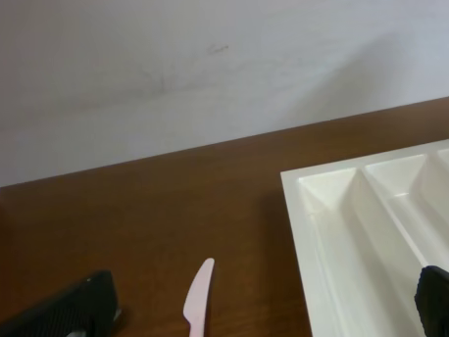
Question: Would you say the knife at <194, 310> is less than 10 centimeters from the gripper's fingertips?
Answer: no

